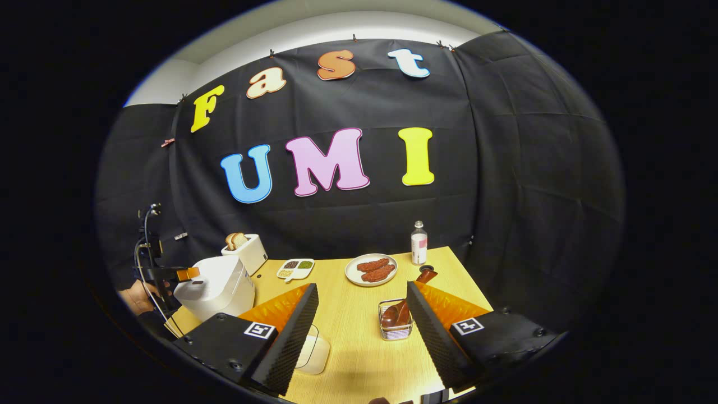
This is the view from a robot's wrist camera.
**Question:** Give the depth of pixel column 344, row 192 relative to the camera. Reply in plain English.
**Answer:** 81.5 centimeters, roughly.

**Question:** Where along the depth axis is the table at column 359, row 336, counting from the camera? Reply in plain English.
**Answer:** Around 34.4 centimeters.

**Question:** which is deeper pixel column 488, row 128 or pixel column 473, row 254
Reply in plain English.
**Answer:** Pixel column 473, row 254, it's more distant.

